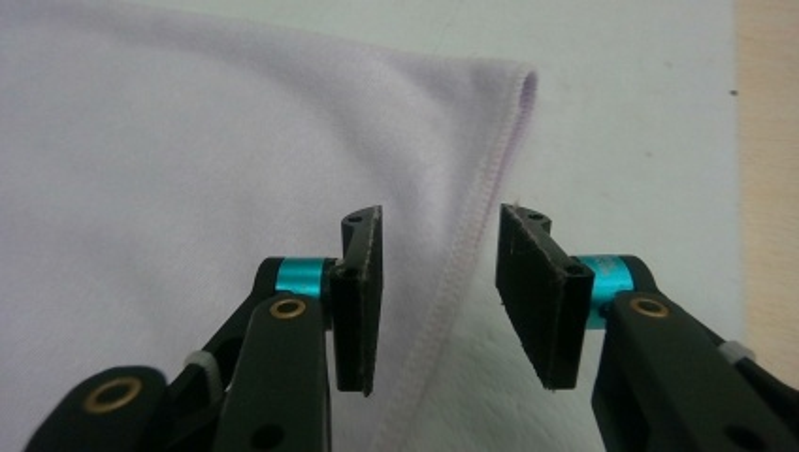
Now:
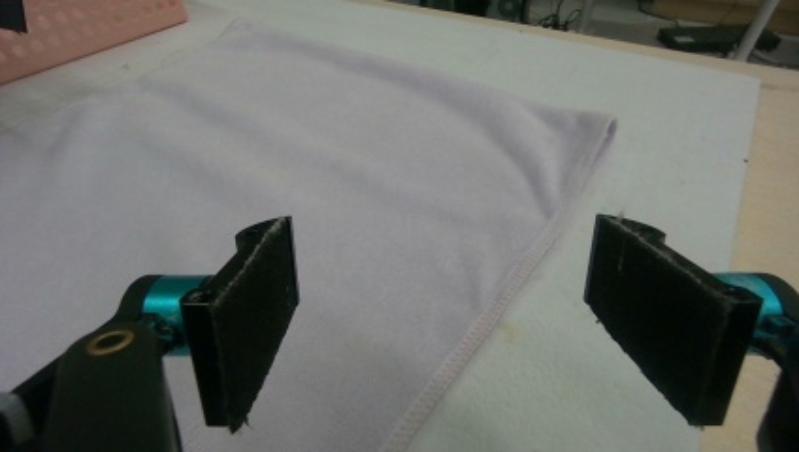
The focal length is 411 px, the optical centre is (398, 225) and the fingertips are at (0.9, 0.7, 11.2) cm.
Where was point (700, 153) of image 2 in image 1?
[666, 94]
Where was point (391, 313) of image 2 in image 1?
out of view
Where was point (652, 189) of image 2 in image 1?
[606, 176]
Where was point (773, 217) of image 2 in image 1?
[778, 174]
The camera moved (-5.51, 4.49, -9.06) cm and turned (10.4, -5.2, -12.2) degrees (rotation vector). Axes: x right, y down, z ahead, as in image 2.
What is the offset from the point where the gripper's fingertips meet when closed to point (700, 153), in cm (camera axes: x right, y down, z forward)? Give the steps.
In image 1: (666, 94)
Lens distortion: small
Corrected for the turn = (666, 94) rotated by (-10.4, 5.2, 12.2) degrees = (729, 231)
Shift in y = 231 - 153 = 78 px
Pixels from centre = 231 - 225 = 6 px
Depth = (focal length · move down - pixels from centre · move ahead) / shift = (411 · 4.49 - 6 · (-9.06)) / 78 = (1845.39 - (-54.36)) / 78 = 1899.75 / 78 = 24.4 cm
Right of the camera ≈ 18.1 cm
Down from the camera ≈ -4.3 cm
Offset = (right, down, depth) - fingertips = (18.1, -4.3, 24.4) - (0.9, 0.7, 11.2) = (17.2, -5.0, 13.2) cm
Between the fingers? no
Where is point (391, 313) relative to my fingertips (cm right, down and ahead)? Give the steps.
In image 1: out of view, so can't triangulate
Depth by eye ≈ 17.9 cm
Right of the camera = (x - centre x) · depth / focal length = (391 - 398) · 17.9 / 411 = -0.3 cm
Down from the camera = (y - centre y) · depth / focal length = (313 - 225) · 17.9 / 411 = 3.8 cm
Offset = (right, down, depth) - fingertips = (-0.3, 3.8, 17.9) - (0.9, 0.7, 11.2) = (-1.2, 3.1, 6.7) cm
Between the fingers? no
